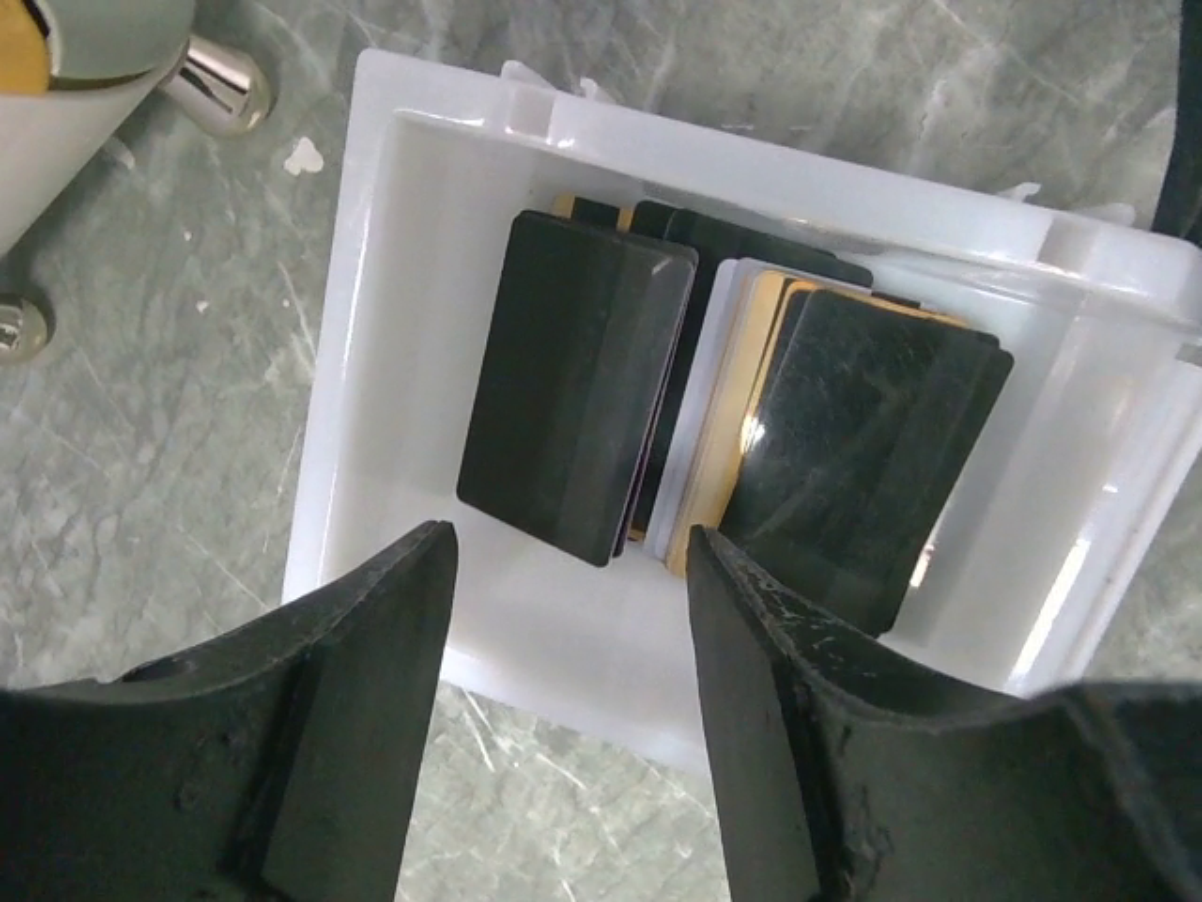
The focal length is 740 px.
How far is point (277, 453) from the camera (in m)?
0.253
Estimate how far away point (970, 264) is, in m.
0.122
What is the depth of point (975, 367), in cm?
15.6
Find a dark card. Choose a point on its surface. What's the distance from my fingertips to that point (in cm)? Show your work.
Where the fingertips would meet: pixel (605, 549), depth: about 14.9 cm
Dark card: pixel (590, 299), depth: about 17.7 cm
Forward = object depth - fingertip depth = 17.7 - 14.9 = 2.8 cm
Right of the fingertips: about -0.3 cm
Down from the fingertips: about -5.6 cm
Distance = sqrt(forward^2 + right^2 + down^2) = sqrt(2.8^2 + (-0.3)^2 + (-5.6)^2) = 6.3 cm
